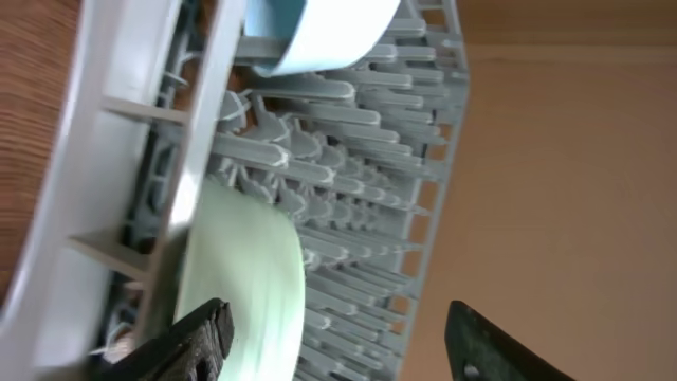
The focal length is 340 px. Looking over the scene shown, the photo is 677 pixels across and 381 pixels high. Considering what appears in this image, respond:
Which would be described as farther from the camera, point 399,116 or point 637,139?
point 637,139

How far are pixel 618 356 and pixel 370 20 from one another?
0.590m

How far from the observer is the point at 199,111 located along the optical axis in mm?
109

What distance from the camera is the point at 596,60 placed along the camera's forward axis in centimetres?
51.4

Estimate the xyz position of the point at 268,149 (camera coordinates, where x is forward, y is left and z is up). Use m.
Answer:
(0.166, 0.032, 0.019)

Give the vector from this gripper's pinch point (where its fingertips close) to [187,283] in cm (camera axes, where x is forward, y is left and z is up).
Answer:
(1.4, 4.7, 0.5)

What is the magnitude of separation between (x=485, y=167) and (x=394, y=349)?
33.0 cm

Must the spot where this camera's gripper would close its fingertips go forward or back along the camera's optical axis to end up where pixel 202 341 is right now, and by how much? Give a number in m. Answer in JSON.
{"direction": "back", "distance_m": 0.017}

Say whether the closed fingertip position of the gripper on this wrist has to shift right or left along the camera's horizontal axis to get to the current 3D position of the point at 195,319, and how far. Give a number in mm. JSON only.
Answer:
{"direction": "left", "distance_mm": 31}

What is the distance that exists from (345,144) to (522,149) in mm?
334

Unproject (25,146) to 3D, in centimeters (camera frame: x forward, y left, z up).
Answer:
(15.1, 13.8, 1.9)

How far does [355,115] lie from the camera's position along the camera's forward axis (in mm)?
267

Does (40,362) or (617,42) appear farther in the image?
(617,42)

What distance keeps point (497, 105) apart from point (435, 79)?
0.229 metres

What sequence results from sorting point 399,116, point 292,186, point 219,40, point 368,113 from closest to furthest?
1. point 219,40
2. point 368,113
3. point 292,186
4. point 399,116

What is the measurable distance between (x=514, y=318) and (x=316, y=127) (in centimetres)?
44.6

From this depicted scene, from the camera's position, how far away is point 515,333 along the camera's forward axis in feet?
1.752

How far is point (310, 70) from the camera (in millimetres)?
167

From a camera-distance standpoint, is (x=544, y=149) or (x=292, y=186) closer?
(x=292, y=186)

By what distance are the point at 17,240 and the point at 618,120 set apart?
0.667 m

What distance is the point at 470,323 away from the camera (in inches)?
3.09

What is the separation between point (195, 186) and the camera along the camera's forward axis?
0.369 ft

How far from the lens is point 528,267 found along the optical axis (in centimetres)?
53.3

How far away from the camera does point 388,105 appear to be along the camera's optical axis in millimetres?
375

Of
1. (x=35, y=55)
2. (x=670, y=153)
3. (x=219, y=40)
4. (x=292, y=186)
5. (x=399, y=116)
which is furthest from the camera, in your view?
(x=670, y=153)

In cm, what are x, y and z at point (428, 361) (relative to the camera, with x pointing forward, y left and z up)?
(58.2, -16.0, -29.3)

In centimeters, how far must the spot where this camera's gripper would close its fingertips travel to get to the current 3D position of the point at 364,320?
44.3
